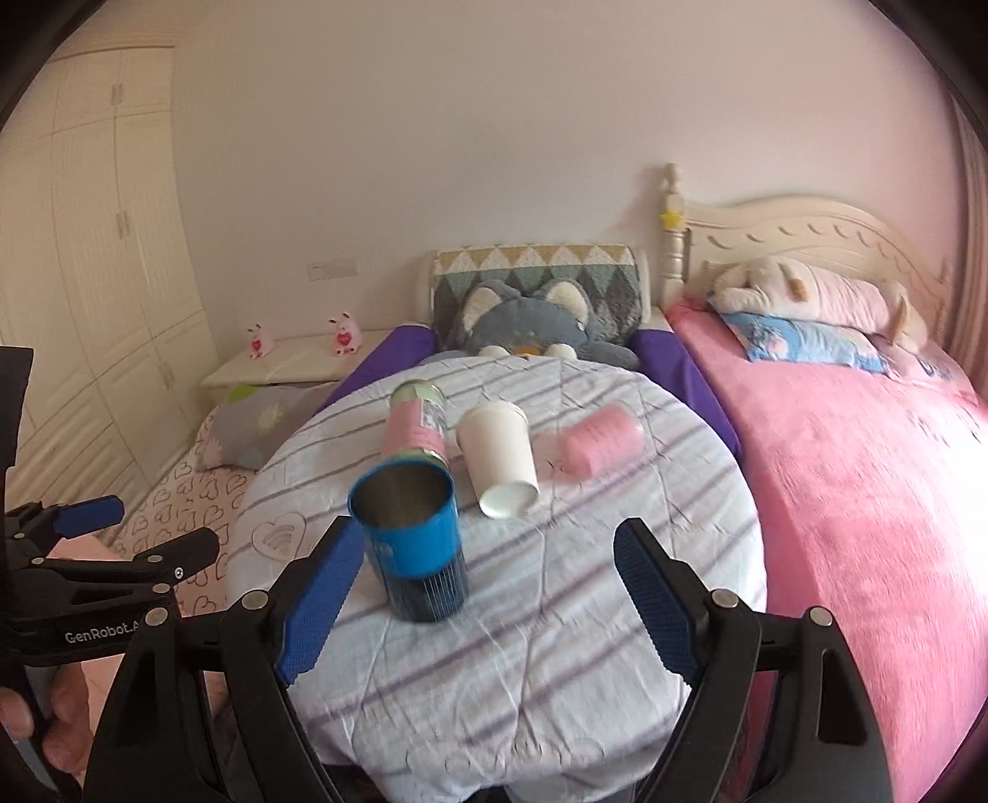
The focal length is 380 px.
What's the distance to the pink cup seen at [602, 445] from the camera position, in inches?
13.2in
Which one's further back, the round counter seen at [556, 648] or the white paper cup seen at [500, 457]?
The white paper cup
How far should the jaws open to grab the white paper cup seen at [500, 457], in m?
0.061m
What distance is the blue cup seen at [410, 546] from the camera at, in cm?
20.4cm
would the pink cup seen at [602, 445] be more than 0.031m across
Yes
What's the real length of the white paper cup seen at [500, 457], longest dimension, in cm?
11.2cm
